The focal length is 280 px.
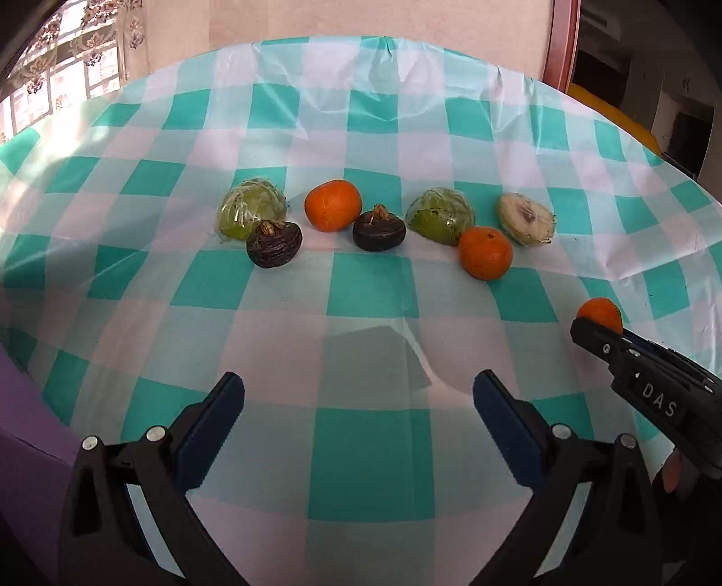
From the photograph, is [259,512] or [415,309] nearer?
[259,512]

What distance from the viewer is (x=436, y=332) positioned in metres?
0.160

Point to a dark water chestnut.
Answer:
(274, 244)

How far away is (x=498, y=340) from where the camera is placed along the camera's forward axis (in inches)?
6.19

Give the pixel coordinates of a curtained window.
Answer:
(59,59)

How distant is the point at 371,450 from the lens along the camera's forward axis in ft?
0.375

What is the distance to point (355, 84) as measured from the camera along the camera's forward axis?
0.240 meters

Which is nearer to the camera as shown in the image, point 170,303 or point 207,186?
point 170,303

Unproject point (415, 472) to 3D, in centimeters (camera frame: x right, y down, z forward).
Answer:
(2.6, 8.1, 10.7)

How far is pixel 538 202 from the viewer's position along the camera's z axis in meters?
0.241

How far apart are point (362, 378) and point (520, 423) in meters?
0.086

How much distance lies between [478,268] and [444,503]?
0.488 ft

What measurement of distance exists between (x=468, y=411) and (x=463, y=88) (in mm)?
327

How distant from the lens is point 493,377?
91mm

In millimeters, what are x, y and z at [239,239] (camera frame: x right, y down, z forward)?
(-96, -46, 204)

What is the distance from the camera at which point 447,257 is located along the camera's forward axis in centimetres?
20.6

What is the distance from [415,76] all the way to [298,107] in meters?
0.135

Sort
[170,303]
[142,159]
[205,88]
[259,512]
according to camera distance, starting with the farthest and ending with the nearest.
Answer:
1. [205,88]
2. [142,159]
3. [170,303]
4. [259,512]

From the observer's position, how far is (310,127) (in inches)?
10.20
